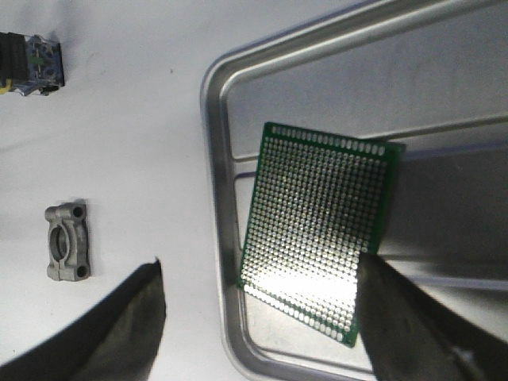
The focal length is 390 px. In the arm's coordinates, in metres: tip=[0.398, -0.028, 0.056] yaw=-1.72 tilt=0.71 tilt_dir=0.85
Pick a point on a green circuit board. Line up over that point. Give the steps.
Green circuit board: pixel (323, 186)
Going straight down, the gripper lands at: (333, 260)
Offset right in the picture ~ -0.003 m
Offset up in the picture ~ 0.029 m
Picture right, in the arm's axes = (cos(yaw), sin(yaw)) = (cos(-1.72), sin(-1.72)) = (-0.149, -0.989)
Picture up, in the arm's axes = (-sin(yaw), cos(yaw)) = (0.989, -0.149)
Move = offset right * picture right + offset up * picture up = -0.003 * (-0.149, -0.989) + 0.029 * (0.989, -0.149) = (0.029, -0.001) m
New position = tip + move = (0.398, -0.028) + (0.029, -0.001) = (0.427, -0.029) m
Length of the move = sqrt(0.029**2 + (-0.001)**2) = 0.029 m
Lined up already (within 0.02 m)? 0.029 >= 0.02, so no
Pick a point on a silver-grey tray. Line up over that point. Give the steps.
Silver-grey tray: pixel (411, 73)
Going straight down, the gripper lands at: (333, 260)
Offset right in the picture ~ 0.031 m
Offset up in the picture ~ 0.067 m
Picture right, in the arm's axes = (cos(yaw), sin(yaw)) = (cos(-1.72), sin(-1.72)) = (-0.149, -0.989)
Picture up, in the arm's axes = (-sin(yaw), cos(yaw)) = (0.989, -0.149)
Move = offset right * picture right + offset up * picture up = 0.031 * (-0.149, -0.989) + 0.067 * (0.989, -0.149) = (0.062, -0.041) m
New position = tip + move = (0.398, -0.028) + (0.062, -0.041) = (0.460, -0.069) m
Length of the move = sqrt(0.062**2 + (-0.041)**2) = 0.074 m
Lined up already (within 0.02 m)? 0.074 >= 0.02, so no
